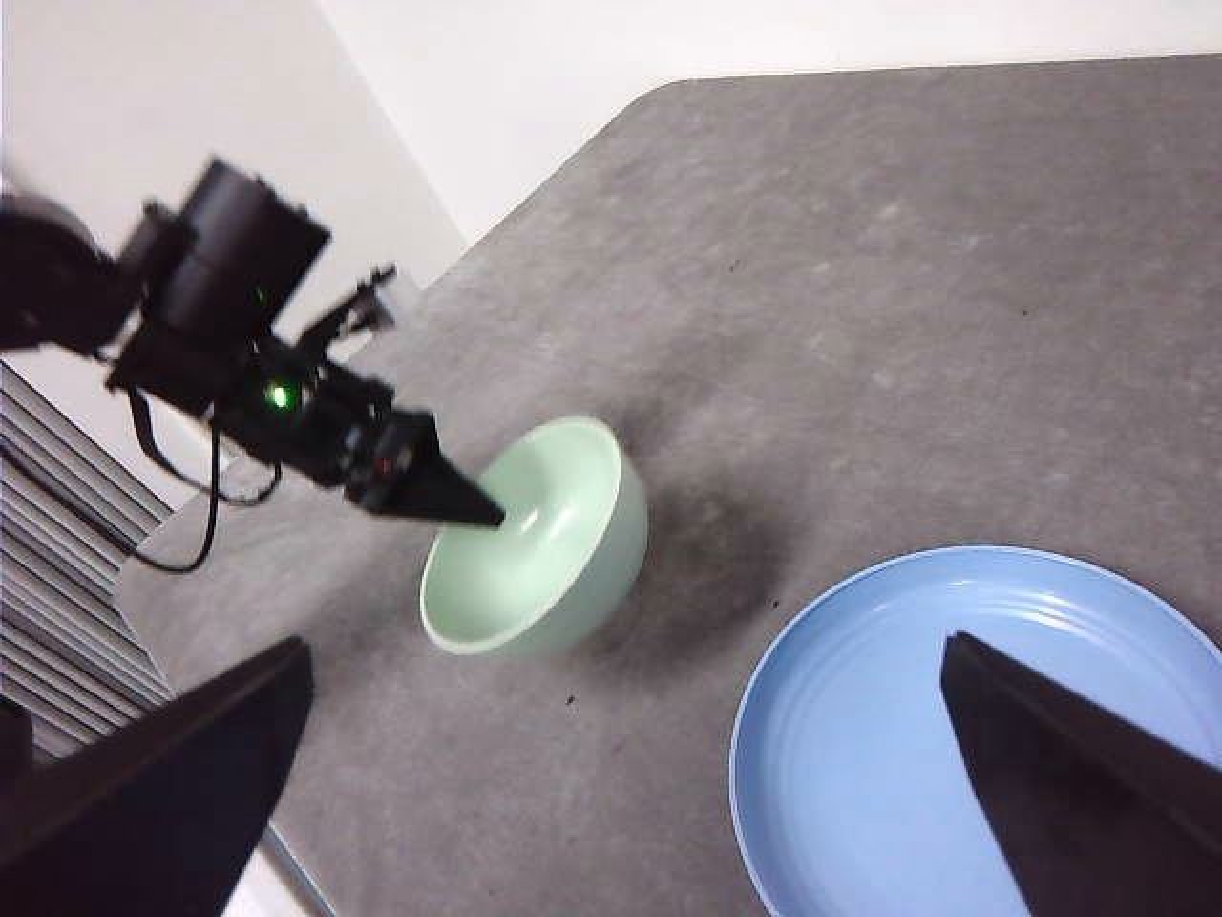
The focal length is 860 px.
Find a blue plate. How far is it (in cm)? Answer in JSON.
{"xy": [860, 820], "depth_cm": 36.1}
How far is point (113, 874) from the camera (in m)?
0.08
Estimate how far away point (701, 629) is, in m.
0.46
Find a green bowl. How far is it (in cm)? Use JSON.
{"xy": [524, 587], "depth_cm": 48.6}
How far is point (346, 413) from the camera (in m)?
0.43
